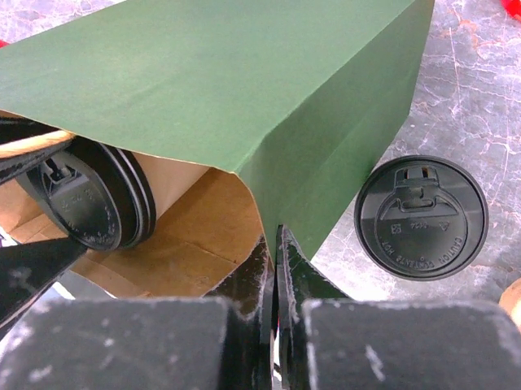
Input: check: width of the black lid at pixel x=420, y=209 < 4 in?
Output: yes
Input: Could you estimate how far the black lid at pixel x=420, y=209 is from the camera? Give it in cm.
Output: The black lid at pixel x=420, y=209 sits about 24 cm away.
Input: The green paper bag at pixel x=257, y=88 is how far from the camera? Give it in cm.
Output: Maybe 13 cm.
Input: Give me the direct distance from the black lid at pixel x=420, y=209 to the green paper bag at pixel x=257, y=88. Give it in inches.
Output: Around 6 in, point to point.
